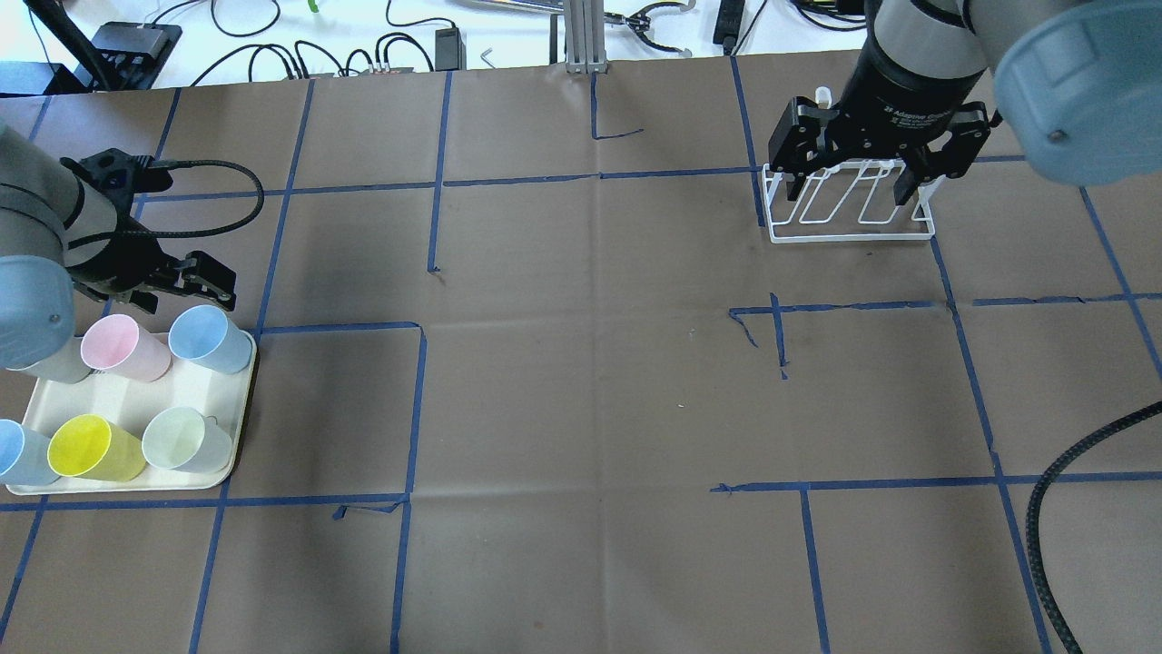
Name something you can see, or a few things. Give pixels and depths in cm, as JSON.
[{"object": "aluminium frame post", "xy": [585, 51], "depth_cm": 102.9}, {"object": "yellow plastic cup", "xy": [84, 444], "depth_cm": 80.1}, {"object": "black braided cable", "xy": [1100, 434], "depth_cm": 33.9}, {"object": "pink plastic cup", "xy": [113, 342], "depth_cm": 85.9}, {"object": "white wire cup rack", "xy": [850, 202], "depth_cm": 93.5}]
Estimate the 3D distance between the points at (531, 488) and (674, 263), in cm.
37.0
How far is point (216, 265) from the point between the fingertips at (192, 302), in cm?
10.3
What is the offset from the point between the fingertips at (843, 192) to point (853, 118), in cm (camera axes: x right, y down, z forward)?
-3.9, -2.8, -11.3
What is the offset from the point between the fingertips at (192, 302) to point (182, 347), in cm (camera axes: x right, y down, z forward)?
-8.2, 5.4, 11.3
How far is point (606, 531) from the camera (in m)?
0.767
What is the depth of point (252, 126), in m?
1.068
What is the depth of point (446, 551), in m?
0.769
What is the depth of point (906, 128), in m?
0.424
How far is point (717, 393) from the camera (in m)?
0.830
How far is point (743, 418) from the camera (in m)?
0.814
